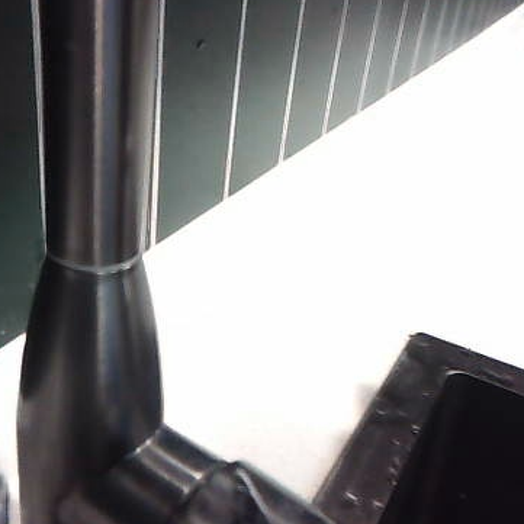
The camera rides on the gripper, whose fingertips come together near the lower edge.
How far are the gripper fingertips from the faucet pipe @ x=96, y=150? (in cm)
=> 7.5 cm
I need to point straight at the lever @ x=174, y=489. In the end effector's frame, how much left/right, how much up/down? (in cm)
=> 0.8 cm to the right, 6.0 cm down
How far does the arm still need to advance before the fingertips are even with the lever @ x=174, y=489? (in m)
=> 0.053 m
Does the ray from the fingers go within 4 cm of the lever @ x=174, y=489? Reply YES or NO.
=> NO
